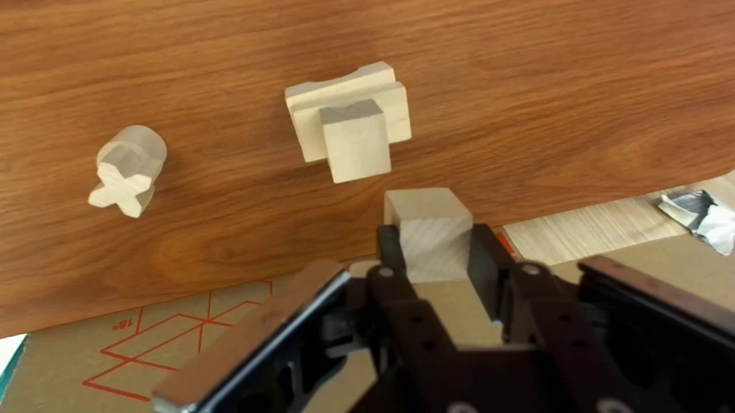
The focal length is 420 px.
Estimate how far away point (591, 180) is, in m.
0.314
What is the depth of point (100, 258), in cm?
28.3
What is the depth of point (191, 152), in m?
0.259
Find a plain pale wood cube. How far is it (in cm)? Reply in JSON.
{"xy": [427, 213], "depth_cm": 16.7}
